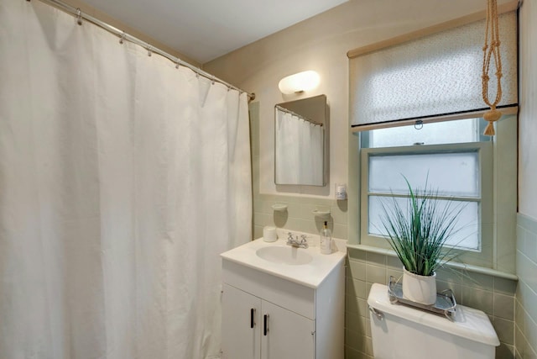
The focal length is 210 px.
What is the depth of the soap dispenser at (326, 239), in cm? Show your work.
Edges: (326, 220), (326, 254)
Actual span ~ 21.6 cm
Span in the image = 254 - 220 = 34 px
Depth = focal length * actual span / span in the image = 210 * 21.6 / 34 = 133.4 cm
